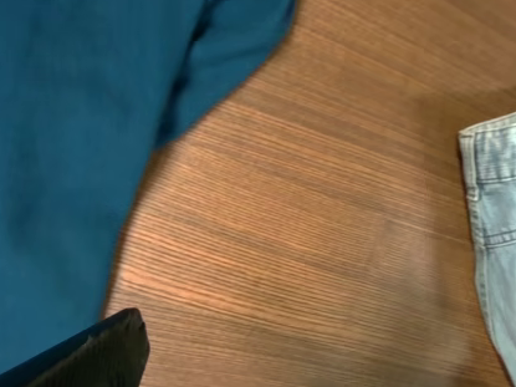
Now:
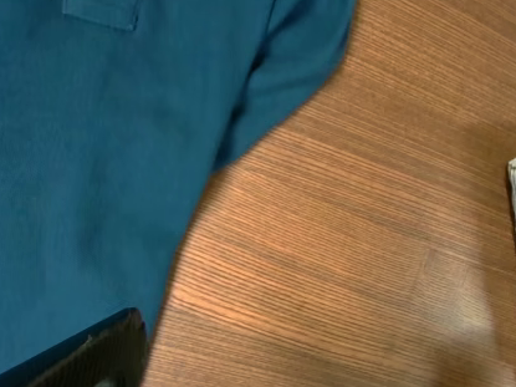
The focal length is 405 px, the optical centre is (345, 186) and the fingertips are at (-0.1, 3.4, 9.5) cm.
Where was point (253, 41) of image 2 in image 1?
[192, 9]
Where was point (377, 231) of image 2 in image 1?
[332, 204]
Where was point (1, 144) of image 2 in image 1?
out of view
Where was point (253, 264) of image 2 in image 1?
[204, 242]
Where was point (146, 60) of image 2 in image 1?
[74, 27]
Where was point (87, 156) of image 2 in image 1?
[12, 132]
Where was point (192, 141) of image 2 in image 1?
[130, 115]
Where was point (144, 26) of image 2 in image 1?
out of view
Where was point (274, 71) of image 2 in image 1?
[217, 41]
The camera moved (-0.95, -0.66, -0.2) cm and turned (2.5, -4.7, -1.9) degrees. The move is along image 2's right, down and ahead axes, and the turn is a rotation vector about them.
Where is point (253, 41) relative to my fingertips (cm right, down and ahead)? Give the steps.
Match in image 1: (192, 9)
Lens distortion: small
Without the rotation = (192, 9) rotated by (-2.5, 4.7, 1.9) degrees = (237, 30)
Parallax in x = 237 − 253 = -16 px
Pixels from centre = 237 − 345 = -108 px
Depth = (focal length × move right − pixels from centre × move ahead) ÷ parallax = (405 × (-0.95) − (-108) × (-0.2)) ÷ (-16) = (-384.75 − 21.6) ÷ (-16) = -406.35 ÷ (-16) = 25.4 cm
Right of the camera = (x − centre x) × depth ÷ focal length = (253 − 345) × 25.4 ÷ 405 = -5.8 cm
Down from the camera = (y − centre y) × depth ÷ focal length = (41 − 186) × 25.4 ÷ 405 = -9.1 cm
From the fingertips = (right, down, depth) − fingertips = (-5.8, -9.1, 25.4) − (-0.1, 3.4, 9.5) = (-5.7, -12.5, 15.9) cm
If I closed now, would that point be between the fingertips? no
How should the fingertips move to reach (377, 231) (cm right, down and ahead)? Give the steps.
Match in image 1: (332, 204)
Lens distortion: small
Without the rotation = (332, 204) rotated by (-2.5, 4.7, 1.9) degrees = (364, 222)
Parallax in x = 364 − 377 = -13 px
Pixels from centre = 364 − 345 = 19 px
Depth = (focal length × move right − pixels from centre × move ahead) ÷ parallax = (405 × (-0.95) − 19 × (-0.2)) ÷ (-13) = (-384.75 − (-3.8)) ÷ (-13) = -380.95 ÷ (-13) = 29.3 cm
Right of the camera = (x − centre x) × depth ÷ focal length = (377 − 345) × 29.3 ÷ 405 = 2.3 cm
Down from the camera = (y − centre y) × depth ÷ focal length = (231 − 186) × 29.3 ÷ 405 = 3.3 cm
From the fingertips = (right, down, depth) − fingertips = (2.3, 3.3, 29.3) − (-0.1, 3.4, 9.5) = (2.4, -0.1, 19.8) cm
If I closed now, would that point be between the fingertips? no
